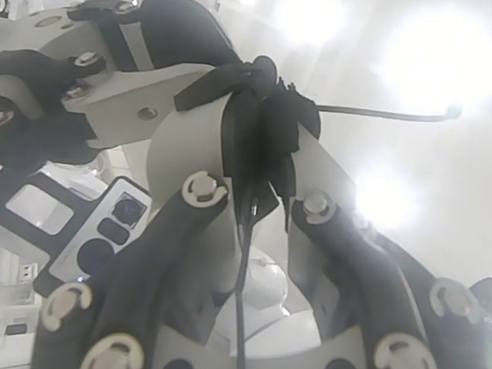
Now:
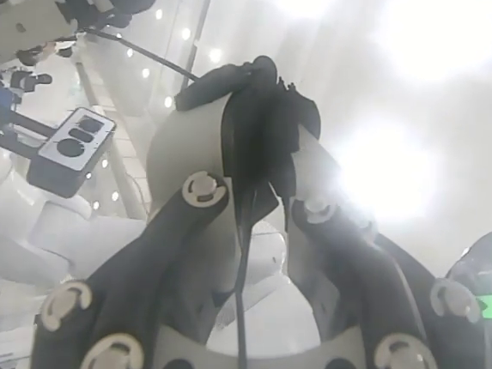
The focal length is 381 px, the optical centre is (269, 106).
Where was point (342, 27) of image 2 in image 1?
[343, 55]
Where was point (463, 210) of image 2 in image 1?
[454, 248]
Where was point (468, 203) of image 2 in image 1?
[459, 241]
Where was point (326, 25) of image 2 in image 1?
[328, 52]
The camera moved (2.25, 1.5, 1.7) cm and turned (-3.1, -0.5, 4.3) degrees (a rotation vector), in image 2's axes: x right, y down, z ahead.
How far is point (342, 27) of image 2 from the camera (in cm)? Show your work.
Match in image 1: (343, 55)
Lens distortion: small
With the camera's turn undone = (343, 55) rotated by (3.1, 0.5, -4.3) degrees = (342, 28)
Disparity in y = 28 - 27 = 1 px, too small to triangulate
Depth by eye ≈ 506.1 cm
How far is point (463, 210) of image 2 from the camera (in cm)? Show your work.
Match in image 1: (454, 248)
Lens distortion: small
With the camera's turn undone = (454, 248) rotated by (3.1, 0.5, -4.3) degrees = (464, 211)
Disparity in x = 464 - 463 = 1 px, too small to triangulate
Depth by eye ≈ 377.7 cm
